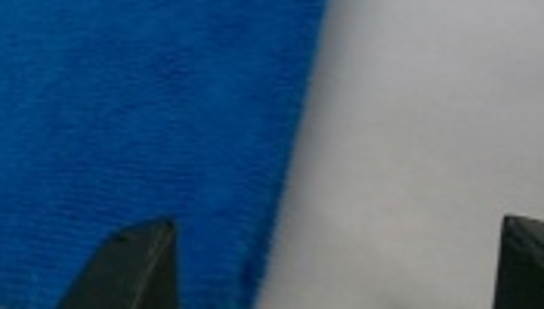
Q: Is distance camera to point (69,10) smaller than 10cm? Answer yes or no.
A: no
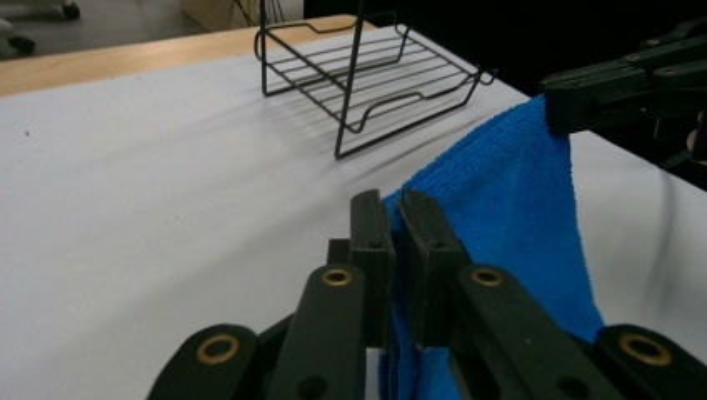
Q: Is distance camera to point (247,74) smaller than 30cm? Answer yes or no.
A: no
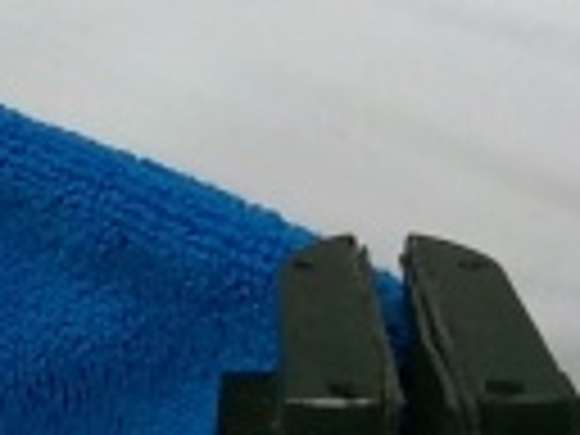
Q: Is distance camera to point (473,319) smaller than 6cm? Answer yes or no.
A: no
